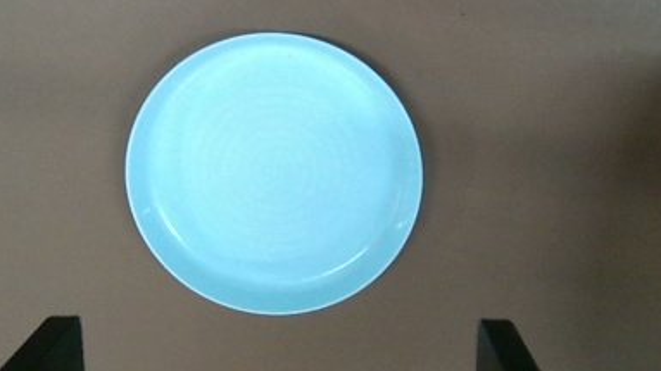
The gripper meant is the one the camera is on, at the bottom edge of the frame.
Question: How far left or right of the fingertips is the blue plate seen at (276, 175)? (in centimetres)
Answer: About 1.9cm left.

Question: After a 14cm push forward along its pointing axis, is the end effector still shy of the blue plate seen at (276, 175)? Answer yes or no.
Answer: Yes.

